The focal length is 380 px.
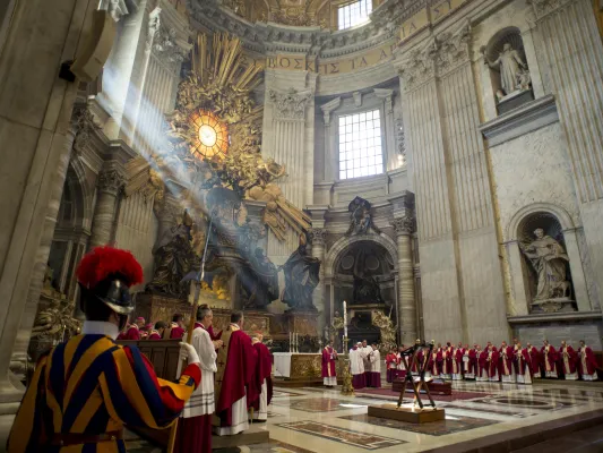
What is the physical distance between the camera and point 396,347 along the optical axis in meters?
12.9

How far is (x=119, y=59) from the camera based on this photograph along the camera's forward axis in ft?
41.0

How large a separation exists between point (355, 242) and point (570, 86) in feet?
28.5

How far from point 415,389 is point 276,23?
1871cm

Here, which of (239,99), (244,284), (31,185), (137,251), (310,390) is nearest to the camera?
(31,185)

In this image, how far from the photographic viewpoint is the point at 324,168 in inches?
691

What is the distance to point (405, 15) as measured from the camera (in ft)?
51.6

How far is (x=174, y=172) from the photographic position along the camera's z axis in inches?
524

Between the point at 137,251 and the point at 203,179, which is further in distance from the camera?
the point at 203,179

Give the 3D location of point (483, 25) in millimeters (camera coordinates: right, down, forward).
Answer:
(6401, -7051, 13340)

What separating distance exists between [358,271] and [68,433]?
1512cm

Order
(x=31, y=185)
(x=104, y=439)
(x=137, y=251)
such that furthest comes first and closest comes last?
(x=137, y=251) → (x=31, y=185) → (x=104, y=439)

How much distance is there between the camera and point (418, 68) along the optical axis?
14.8 meters

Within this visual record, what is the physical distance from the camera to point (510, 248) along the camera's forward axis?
36.0ft

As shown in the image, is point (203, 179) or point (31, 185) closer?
point (31, 185)

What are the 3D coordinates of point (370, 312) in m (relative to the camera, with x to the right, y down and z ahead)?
(2.60, 3.21, 14.34)

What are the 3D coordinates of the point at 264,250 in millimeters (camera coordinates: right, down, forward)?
(-1433, 939, 14799)

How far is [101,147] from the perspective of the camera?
1041 cm

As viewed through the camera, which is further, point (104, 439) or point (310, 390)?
point (310, 390)

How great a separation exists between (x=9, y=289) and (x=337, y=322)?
40.6 ft

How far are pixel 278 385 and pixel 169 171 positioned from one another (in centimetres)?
793

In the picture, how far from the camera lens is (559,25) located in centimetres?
1085

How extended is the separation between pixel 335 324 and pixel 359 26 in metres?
13.6
